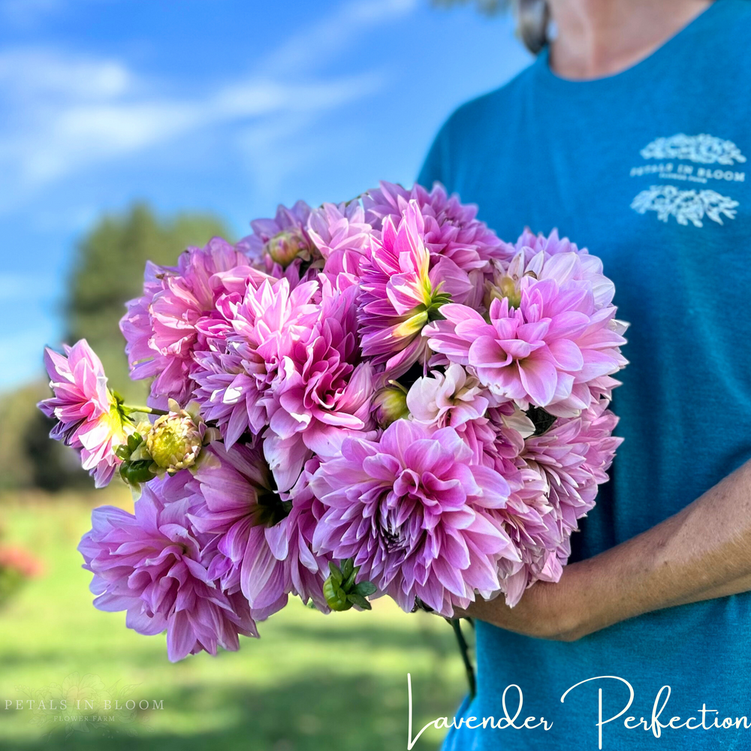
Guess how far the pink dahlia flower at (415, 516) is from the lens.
27.7 inches
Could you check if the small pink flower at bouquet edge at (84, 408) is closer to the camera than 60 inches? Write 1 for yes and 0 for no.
1
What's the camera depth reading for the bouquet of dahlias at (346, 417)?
28.3 inches
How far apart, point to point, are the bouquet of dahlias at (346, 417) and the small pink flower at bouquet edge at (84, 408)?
7.0 inches
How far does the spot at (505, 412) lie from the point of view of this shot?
28.5 inches
